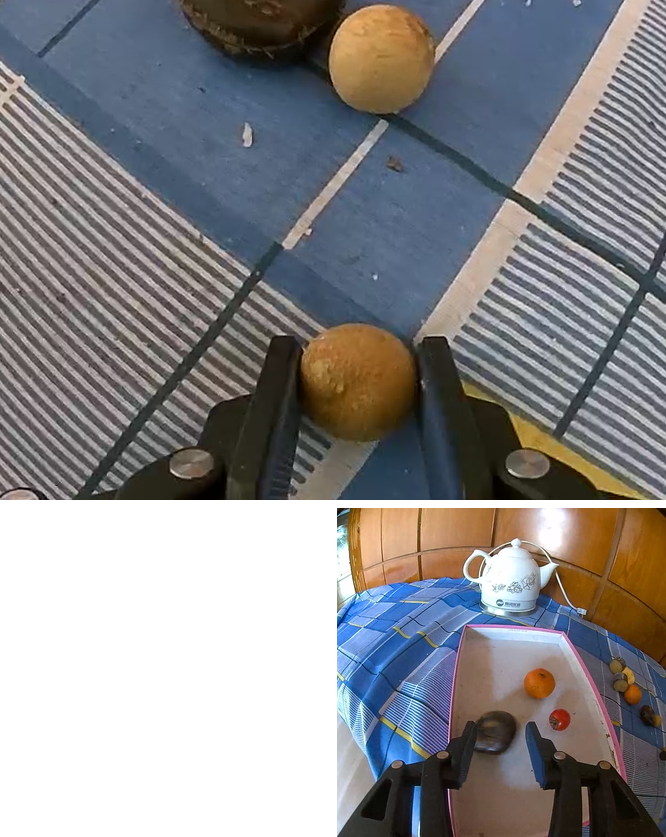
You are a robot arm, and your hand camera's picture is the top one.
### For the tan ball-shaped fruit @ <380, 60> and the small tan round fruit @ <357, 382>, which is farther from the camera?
The tan ball-shaped fruit.

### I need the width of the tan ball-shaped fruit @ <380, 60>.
0.025 meters.

